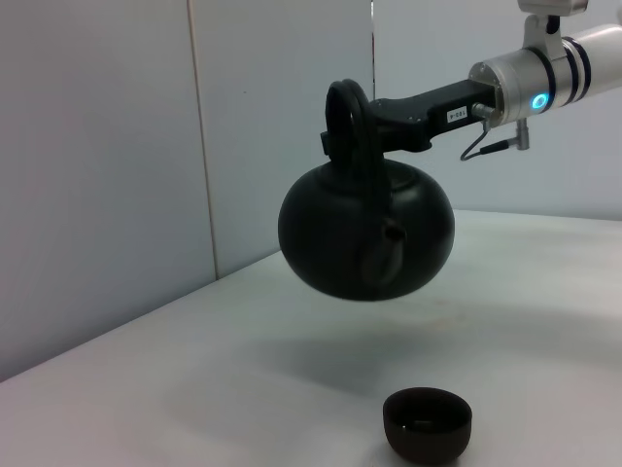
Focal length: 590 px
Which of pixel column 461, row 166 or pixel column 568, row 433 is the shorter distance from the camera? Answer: When pixel column 461, row 166 and pixel column 568, row 433 are compared by distance to the camera, the closer is pixel column 568, row 433.
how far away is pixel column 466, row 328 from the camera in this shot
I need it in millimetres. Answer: Pixel column 466, row 328 is at a depth of 521mm.
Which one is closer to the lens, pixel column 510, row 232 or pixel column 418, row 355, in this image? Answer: From the camera's viewpoint, the closer of pixel column 510, row 232 and pixel column 418, row 355 is pixel column 418, row 355.
